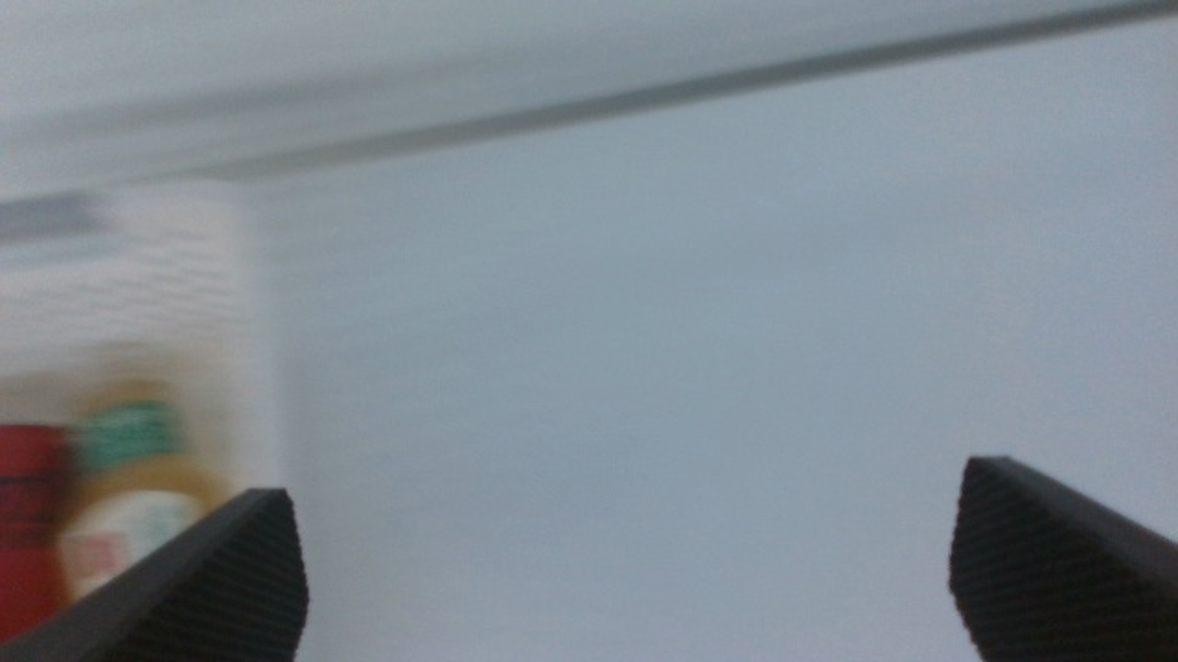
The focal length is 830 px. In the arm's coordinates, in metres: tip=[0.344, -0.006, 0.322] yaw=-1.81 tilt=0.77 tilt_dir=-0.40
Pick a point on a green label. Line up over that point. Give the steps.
Green label: at (127, 434)
Going straight down, the gripper lands at: (518, 627)
Gap right in the picture ~ -0.185 m
Gap up in the picture ~ 0.092 m
Picture right, in the arm's axes = (cos(yaw), sin(yaw)) = (cos(-1.81), sin(-1.81)) = (-0.237, -0.972)
Picture up, in the arm's axes = (-sin(yaw), cos(yaw)) = (0.972, -0.237)
Move = gap right * picture right + gap up * picture up = -0.185 * (-0.237, -0.972) + 0.092 * (0.972, -0.237) = (0.133, 0.158) m
Target = tip + move = (0.344, -0.006) + (0.133, 0.158) = (0.477, 0.152) m
Length of the move = sqrt(0.133**2 + 0.158**2) = 0.207 m
Already lined up (within 0.02 m)? 0.207 >= 0.02, so no
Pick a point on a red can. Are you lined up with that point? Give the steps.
Red can: at (28, 541)
Going straight down, the gripper lands at: (518, 627)
Gap right in the picture ~ -0.210 m
Gap up in the picture ~ 0.039 m
Picture right, in the arm's axes = (cos(yaw), sin(yaw)) = (cos(-1.81), sin(-1.81)) = (-0.237, -0.972)
Picture up, in the arm's axes = (-sin(yaw), cos(yaw)) = (0.972, -0.237)
Move = gap right * picture right + gap up * picture up = -0.210 * (-0.237, -0.972) + 0.039 * (0.972, -0.237) = (0.088, 0.195) m
Target = tip + move = (0.344, -0.006) + (0.088, 0.195) = (0.432, 0.189) m
Length of the move = sqrt(0.088**2 + 0.195**2) = 0.214 m
Lined up (within 0.02 m)? 0.214 >= 0.02, so no
